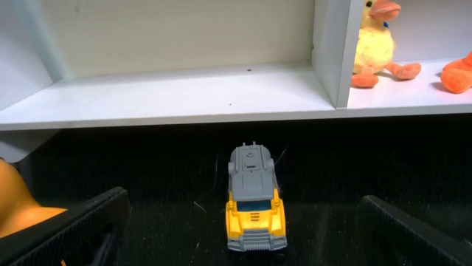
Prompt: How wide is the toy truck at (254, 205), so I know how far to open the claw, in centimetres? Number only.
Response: 4.9

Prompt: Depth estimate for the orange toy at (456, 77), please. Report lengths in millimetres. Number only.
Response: 279

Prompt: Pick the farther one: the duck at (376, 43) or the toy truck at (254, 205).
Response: duck

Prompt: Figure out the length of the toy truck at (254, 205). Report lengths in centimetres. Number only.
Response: 10.8

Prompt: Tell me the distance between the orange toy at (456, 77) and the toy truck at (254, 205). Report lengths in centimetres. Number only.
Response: 28.3

